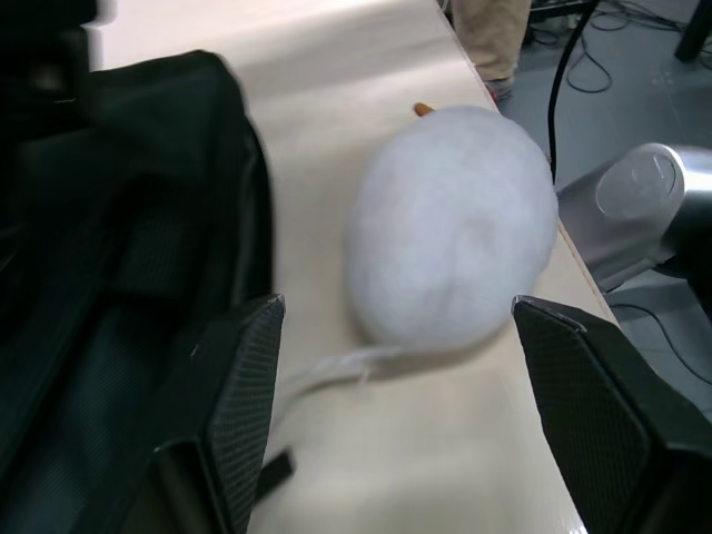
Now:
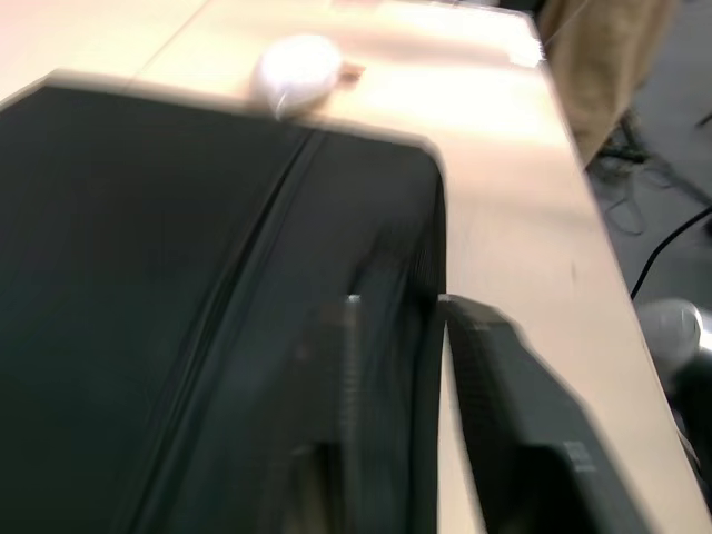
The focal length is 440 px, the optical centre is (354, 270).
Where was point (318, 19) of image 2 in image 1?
out of view
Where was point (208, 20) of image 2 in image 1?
out of view
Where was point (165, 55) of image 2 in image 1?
out of view
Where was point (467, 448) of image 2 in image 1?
on the gripper
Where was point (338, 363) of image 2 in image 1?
on the gripper
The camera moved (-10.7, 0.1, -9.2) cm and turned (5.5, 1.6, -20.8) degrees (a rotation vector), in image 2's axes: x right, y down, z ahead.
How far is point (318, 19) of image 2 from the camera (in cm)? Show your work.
Same point in image 1: out of view, so can't triangulate
Depth ~ 49.2 cm
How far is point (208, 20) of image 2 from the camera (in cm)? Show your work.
Same point in image 1: out of view, so can't triangulate
Depth ~ 47.4 cm
